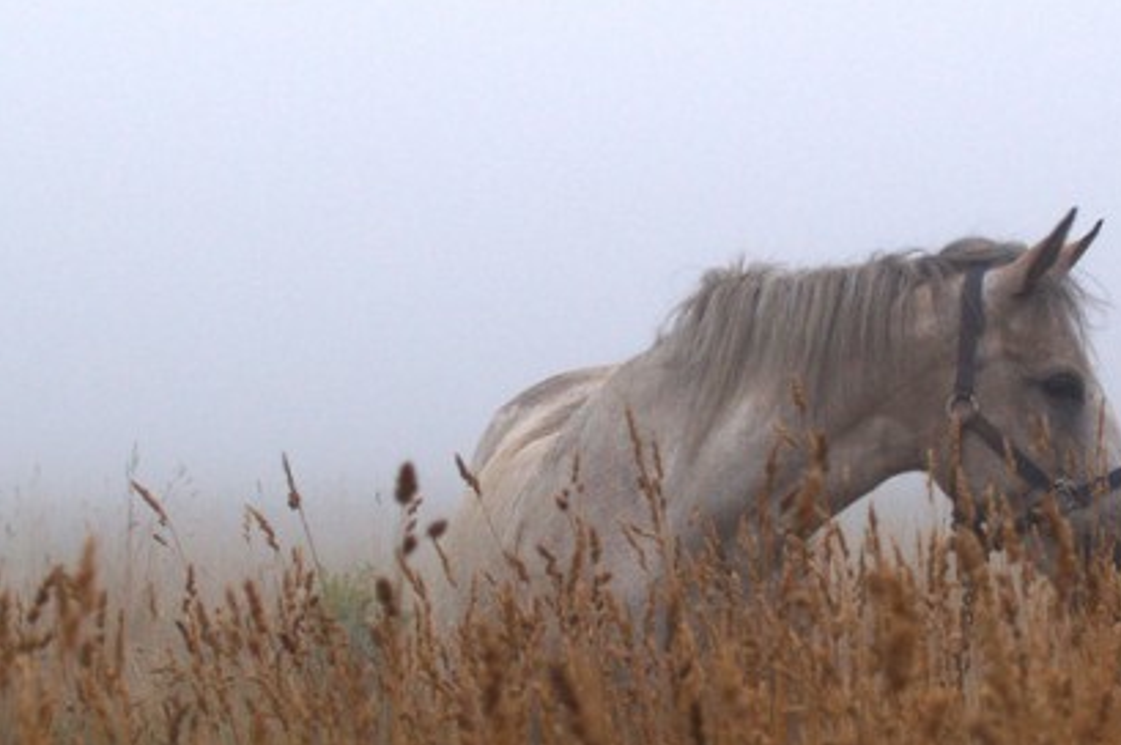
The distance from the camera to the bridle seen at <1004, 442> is 122.8 in.
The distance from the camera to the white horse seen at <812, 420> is 132.1 in.
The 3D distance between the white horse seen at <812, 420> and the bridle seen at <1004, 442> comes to 15.8 in.
